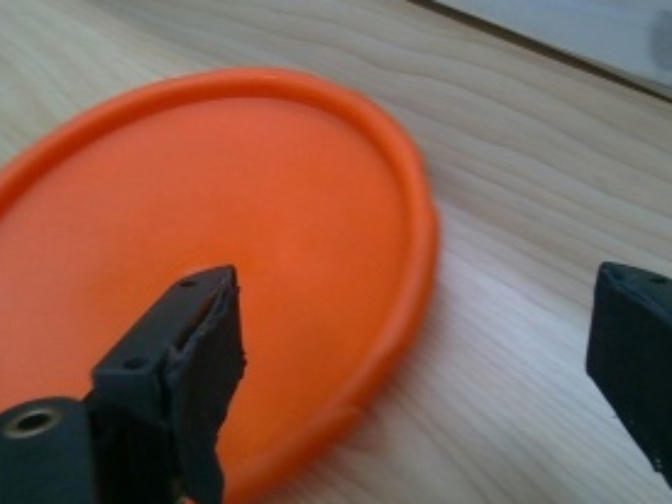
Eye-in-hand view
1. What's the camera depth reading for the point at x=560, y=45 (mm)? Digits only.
184
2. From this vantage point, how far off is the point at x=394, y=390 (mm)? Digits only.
136
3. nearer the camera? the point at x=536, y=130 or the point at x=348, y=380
point at x=348, y=380
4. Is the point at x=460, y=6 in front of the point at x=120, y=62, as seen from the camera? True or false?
True
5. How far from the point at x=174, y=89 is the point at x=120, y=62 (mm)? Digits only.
60
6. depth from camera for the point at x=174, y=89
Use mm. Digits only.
205
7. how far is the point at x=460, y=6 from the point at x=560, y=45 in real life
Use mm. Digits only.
45
